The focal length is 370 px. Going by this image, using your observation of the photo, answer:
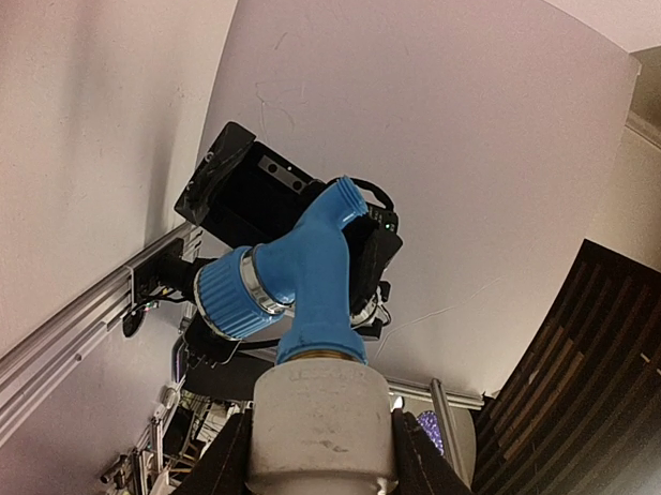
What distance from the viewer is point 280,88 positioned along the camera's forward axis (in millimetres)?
726

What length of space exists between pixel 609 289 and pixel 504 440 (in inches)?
53.40

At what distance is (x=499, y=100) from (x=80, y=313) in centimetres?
88.3

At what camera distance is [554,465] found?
64.59 inches

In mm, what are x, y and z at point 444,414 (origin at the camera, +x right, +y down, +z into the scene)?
(290, 425, 836)

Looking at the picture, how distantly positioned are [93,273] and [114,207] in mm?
106

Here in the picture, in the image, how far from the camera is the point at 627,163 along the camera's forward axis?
1.184 metres

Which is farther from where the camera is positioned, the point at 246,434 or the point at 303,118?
the point at 303,118

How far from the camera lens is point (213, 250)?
890 mm

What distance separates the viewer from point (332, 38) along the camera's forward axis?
0.682m

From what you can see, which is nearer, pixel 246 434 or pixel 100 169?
pixel 246 434

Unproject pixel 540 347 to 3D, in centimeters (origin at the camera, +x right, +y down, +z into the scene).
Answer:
(151.9, 72.8, 227.8)

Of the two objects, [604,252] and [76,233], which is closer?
[76,233]

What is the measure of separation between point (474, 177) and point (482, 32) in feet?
1.076

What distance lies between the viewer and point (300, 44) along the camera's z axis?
68.9cm

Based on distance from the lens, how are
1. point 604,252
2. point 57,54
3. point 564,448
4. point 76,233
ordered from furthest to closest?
point 604,252 > point 564,448 > point 76,233 > point 57,54

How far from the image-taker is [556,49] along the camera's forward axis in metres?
0.641

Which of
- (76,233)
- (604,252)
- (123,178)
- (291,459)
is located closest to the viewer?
(291,459)

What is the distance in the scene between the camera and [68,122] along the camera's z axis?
32.0 centimetres

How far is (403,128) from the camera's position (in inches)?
29.11

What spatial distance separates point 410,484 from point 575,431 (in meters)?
2.310

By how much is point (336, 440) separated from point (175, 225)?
0.765 metres

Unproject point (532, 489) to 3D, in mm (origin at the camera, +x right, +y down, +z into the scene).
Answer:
(1282, 1529, 1712)
